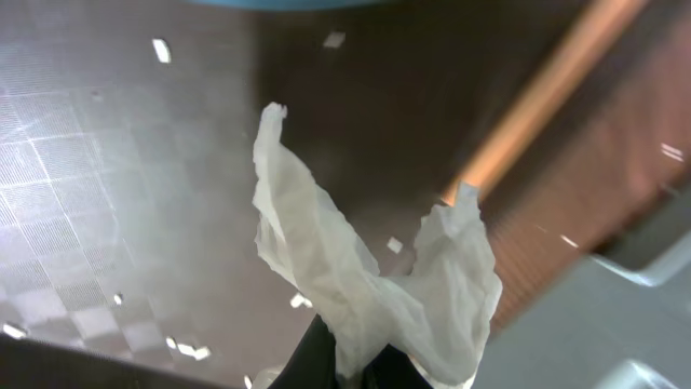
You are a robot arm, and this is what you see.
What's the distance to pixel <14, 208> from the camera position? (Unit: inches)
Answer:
4.2
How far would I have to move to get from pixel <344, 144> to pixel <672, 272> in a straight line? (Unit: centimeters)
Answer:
19.7
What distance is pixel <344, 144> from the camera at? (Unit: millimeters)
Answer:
135
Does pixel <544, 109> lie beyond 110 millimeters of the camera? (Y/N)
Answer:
Y
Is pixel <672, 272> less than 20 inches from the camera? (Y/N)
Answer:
Y
